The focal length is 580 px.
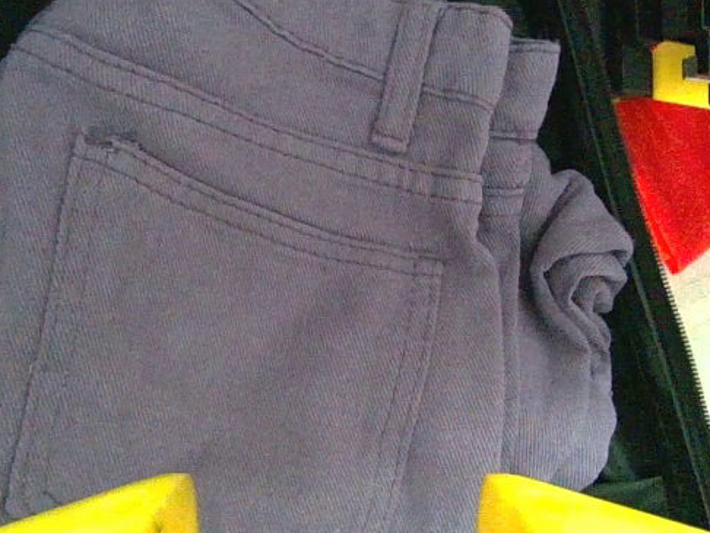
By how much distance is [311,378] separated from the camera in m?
0.183

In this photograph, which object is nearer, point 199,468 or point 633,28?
point 199,468

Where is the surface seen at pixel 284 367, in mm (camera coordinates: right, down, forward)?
(-23, 32, 180)

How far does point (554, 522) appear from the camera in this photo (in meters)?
0.072

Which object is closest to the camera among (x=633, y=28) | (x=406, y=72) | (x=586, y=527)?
(x=586, y=527)

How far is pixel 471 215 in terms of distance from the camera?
19.3 cm

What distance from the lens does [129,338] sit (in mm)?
162

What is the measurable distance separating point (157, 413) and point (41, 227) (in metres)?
0.062

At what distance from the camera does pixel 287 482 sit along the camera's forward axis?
177mm

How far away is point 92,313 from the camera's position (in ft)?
0.519

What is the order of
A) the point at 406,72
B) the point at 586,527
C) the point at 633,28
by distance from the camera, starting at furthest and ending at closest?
the point at 633,28 > the point at 406,72 > the point at 586,527

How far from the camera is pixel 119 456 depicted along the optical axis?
0.157m

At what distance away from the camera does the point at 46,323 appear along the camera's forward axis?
0.500 ft

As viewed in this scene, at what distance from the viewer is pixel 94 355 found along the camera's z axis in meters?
0.157

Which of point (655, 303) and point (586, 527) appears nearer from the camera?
point (586, 527)

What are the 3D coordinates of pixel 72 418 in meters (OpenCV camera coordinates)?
(-0.078, 0.042, 0.153)

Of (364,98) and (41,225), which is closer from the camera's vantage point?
(41,225)

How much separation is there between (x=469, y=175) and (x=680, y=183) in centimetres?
23.8

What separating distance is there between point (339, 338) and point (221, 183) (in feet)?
0.200

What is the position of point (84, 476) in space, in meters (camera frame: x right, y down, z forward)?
(-0.075, 0.058, 0.153)

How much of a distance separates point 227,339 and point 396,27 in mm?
116

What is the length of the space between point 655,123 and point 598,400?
0.227m

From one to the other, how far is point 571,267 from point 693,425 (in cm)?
8.8
